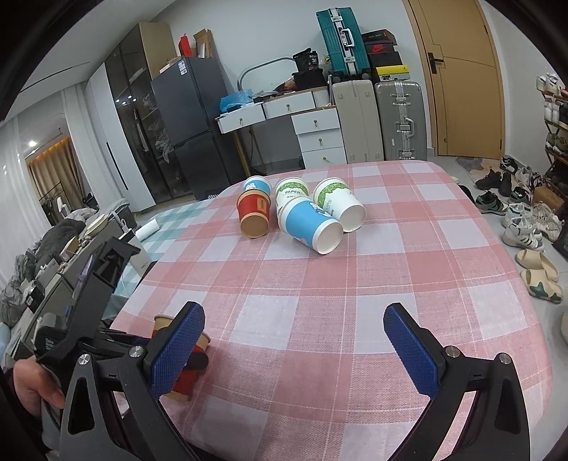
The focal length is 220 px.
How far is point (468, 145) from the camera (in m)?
1.549
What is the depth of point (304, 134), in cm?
154.9
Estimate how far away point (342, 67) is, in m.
1.167
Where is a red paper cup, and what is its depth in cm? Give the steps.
Pixel: (253, 204)
Endpoints: (238, 213), (269, 213)
Apparent size = 269 - 238 = 31 px
Real size ≈ 6.0 cm
Distance = focal length × real size / apparent size = 220 × 6.0 / 31 = 42.6 cm
